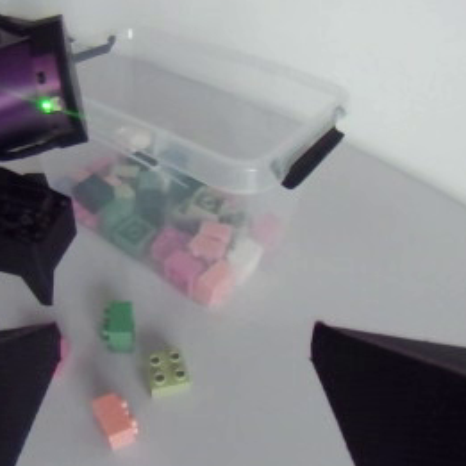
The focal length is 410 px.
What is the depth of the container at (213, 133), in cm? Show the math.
True size: about 22.7 cm
Edge pixels: (122, 249), (236, 55)
Apparent size = sqrt((236 - 122)^2 + (249 - 55)^2) = 225 px
Depth = focal length * true size / apparent size = 410 * 22.7 / 225 = 41.4 cm
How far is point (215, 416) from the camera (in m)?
0.292
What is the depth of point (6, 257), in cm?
20.4
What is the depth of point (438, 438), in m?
0.049
